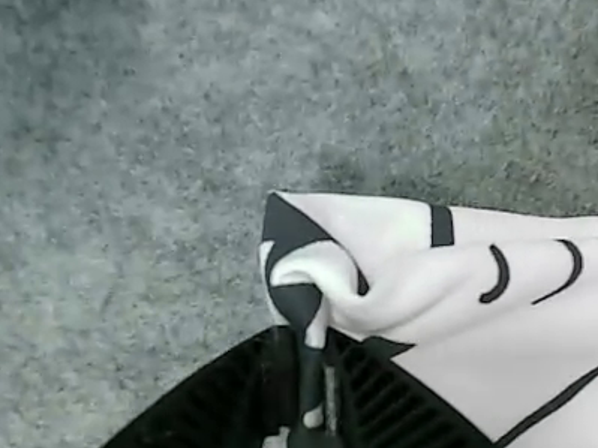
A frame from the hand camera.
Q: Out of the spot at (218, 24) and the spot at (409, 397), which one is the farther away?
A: spot at (218, 24)
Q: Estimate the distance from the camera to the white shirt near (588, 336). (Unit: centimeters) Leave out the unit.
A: 13.3
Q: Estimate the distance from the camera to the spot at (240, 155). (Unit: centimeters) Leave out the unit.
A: 13.3
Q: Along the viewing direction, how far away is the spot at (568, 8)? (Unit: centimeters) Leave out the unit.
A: 12.8
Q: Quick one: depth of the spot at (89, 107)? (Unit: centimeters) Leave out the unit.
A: 13.1
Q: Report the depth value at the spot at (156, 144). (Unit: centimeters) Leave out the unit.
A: 13.2
